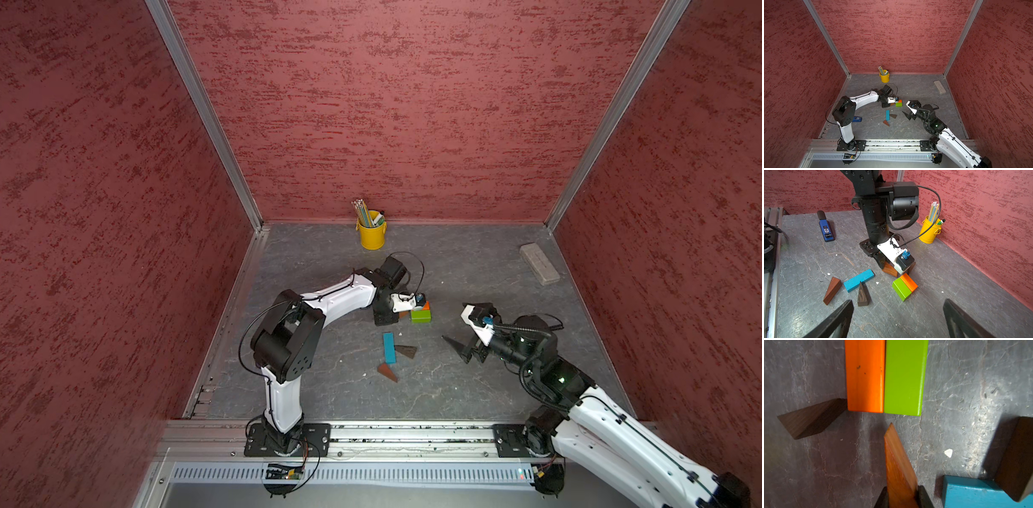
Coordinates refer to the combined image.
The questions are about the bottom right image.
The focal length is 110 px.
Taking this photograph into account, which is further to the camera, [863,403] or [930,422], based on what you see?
[930,422]

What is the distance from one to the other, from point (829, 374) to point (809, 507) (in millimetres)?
172

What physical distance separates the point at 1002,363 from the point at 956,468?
0.101m

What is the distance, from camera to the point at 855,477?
139 mm

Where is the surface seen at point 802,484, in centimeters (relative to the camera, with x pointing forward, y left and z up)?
(15.6, 13.0, -7.8)

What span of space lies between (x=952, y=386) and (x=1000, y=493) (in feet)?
0.338

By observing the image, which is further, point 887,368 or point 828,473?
point 828,473

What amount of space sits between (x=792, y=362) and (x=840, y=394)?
0.203 ft

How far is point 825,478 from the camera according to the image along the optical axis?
14.7cm

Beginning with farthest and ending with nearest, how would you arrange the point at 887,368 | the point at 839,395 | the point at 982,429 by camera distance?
the point at 839,395 > the point at 982,429 > the point at 887,368

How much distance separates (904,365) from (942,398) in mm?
49

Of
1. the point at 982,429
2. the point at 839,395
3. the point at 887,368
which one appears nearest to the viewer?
the point at 887,368

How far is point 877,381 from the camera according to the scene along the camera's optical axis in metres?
0.087

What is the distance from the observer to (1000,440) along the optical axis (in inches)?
4.10

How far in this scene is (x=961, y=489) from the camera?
4.05 inches

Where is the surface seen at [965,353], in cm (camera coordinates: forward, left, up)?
(9.9, -5.9, 5.8)

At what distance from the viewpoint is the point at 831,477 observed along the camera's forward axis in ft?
0.477

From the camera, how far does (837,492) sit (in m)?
0.148

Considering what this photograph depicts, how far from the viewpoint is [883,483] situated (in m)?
0.134

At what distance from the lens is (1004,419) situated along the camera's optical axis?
10.1cm

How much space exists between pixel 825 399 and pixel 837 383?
22 mm

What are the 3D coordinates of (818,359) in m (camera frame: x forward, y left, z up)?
(0.124, 0.084, 0.063)

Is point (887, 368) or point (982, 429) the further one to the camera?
point (982, 429)
